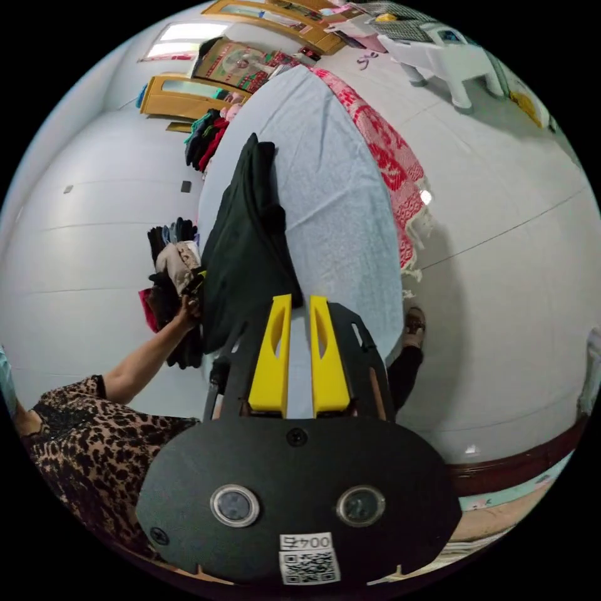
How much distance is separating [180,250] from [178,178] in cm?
139.0

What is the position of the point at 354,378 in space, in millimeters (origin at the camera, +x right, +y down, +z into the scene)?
(23, 31, 68)

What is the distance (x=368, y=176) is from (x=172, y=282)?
91.1cm

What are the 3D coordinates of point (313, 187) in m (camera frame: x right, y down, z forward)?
(0.018, -0.146, 0.187)

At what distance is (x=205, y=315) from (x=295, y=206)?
0.568 m

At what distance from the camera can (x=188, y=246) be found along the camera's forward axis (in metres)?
0.819

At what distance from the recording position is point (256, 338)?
3.36 inches

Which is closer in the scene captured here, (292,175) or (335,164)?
(335,164)

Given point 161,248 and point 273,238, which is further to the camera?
point 161,248

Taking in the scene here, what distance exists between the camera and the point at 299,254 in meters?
0.217

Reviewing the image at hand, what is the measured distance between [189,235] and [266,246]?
968 mm

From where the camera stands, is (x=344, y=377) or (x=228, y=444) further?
(x=344, y=377)

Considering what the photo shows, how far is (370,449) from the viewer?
0.040 m

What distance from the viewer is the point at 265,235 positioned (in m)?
0.258

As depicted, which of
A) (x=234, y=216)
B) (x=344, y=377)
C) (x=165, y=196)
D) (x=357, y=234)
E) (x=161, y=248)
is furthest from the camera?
(x=165, y=196)

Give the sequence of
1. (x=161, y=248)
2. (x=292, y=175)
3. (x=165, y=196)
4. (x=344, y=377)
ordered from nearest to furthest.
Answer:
(x=344, y=377) < (x=292, y=175) < (x=161, y=248) < (x=165, y=196)

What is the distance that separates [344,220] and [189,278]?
2.480 ft

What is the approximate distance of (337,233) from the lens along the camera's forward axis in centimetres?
16.7

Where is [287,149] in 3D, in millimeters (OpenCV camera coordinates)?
(-22, -269, 228)

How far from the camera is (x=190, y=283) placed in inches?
26.80

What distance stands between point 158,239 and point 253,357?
47.80 inches

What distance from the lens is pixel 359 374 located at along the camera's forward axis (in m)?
0.070

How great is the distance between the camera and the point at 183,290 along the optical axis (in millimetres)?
676
